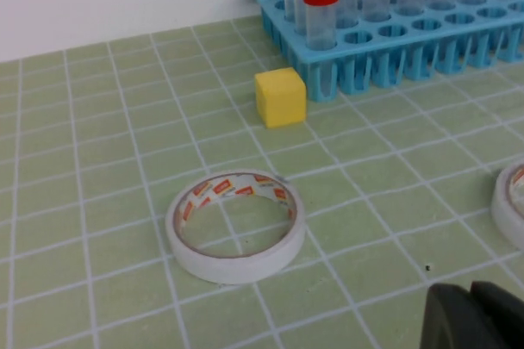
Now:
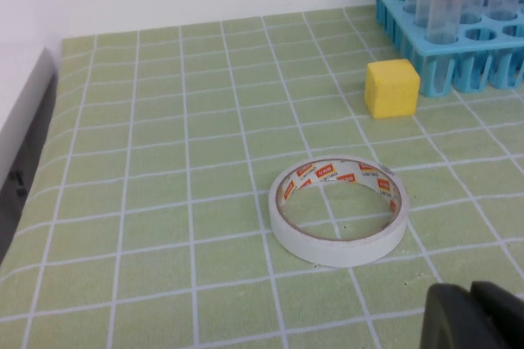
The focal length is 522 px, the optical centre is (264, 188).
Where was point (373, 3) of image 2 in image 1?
[259, 13]
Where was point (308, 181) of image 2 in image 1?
[207, 199]
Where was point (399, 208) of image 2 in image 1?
[295, 216]
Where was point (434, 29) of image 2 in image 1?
[314, 36]
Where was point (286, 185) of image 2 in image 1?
[184, 207]
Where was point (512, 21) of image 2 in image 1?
[386, 22]
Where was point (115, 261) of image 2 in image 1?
[7, 312]
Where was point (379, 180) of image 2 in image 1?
[275, 190]
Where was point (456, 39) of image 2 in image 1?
[335, 44]
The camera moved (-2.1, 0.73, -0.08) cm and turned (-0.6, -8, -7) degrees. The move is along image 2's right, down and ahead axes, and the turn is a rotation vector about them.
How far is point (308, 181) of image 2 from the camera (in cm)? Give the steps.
Same point in image 1: (207, 199)
Lens distortion: small
Without the rotation = (207, 199) rotated by (0.6, 8, 7) degrees = (279, 191)
Parallax in x = 279 - 308 = -29 px
Pixels from centre = 279 - 264 = 15 px
Depth = (focal length × move right - pixels from centre × move ahead) / parallax = (522 × (-2.1) - 15 × (-0.08)) / (-29) = (-1096.2 - (-1.2)) / (-29) = -1095 / (-29) = 37.8 cm
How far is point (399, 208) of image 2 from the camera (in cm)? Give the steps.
Same point in image 1: (295, 216)
Lens distortion: small
Without the rotation = (295, 216) rotated by (0.6, 8, 7) degrees = (366, 219)
Parallax in x = 366 - 399 = -33 px
Pixels from centre = 366 - 264 = 102 px
Depth = (focal length × move right - pixels from centre × move ahead) / parallax = (522 × (-2.1) - 102 × (-0.08)) / (-33) = (-1096.2 - (-8.16)) / (-33) = -1088.04 / (-33) = 33.0 cm
